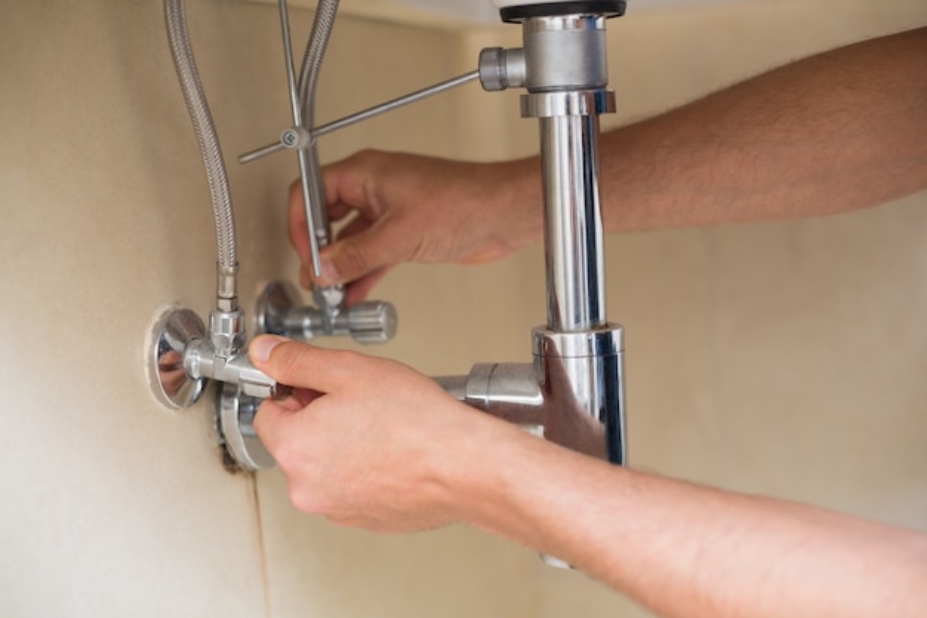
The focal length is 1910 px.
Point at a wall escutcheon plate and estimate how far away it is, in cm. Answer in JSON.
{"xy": [173, 357], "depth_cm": 99.3}
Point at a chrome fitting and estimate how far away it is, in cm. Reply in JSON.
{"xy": [323, 319], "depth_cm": 110.5}
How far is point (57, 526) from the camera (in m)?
0.909
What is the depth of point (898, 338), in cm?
135.4
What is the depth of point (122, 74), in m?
0.954
